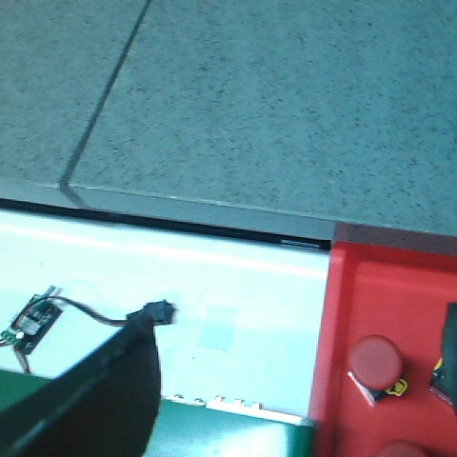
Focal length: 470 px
Aligning with the red button at (375, 359). Lateral correction? Vertical correction, in inches?
2 to the right, then 6 down
In the left-right direction, how far is the red tray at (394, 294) from the fingers, in inches?
3 to the right
